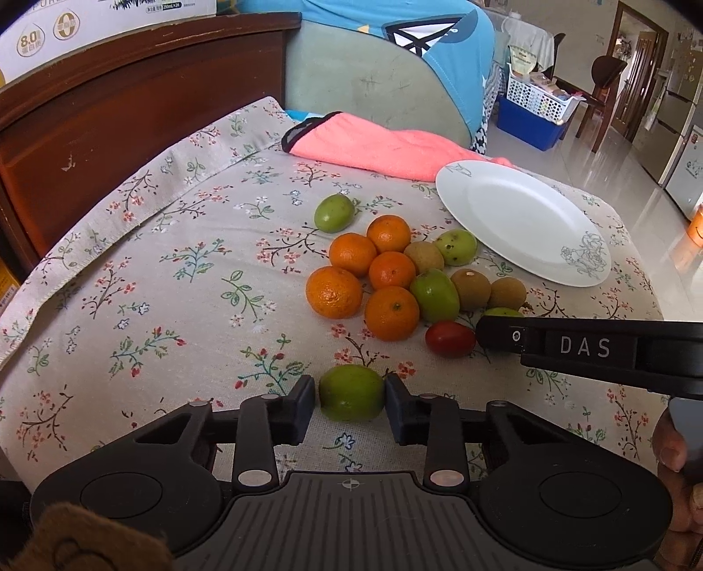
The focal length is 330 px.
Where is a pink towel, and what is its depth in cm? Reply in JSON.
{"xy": [345, 139], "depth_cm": 33.6}
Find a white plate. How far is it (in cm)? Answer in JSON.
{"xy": [511, 211], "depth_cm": 30.7}
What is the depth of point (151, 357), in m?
0.172
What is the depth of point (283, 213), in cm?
26.9
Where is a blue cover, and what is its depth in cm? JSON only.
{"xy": [450, 34], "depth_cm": 32.3}
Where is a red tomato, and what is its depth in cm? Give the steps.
Pixel: (450, 340)
Endpoints: (444, 356), (456, 322)
Span in pixels = sqrt((456 - 444)^2 + (356 - 322)^2) = 36 px
Actual span: about 2.1 cm
Depth = focal length * actual span / span in pixels = 330 * 2.1 / 36 = 19.2 cm
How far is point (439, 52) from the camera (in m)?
0.348
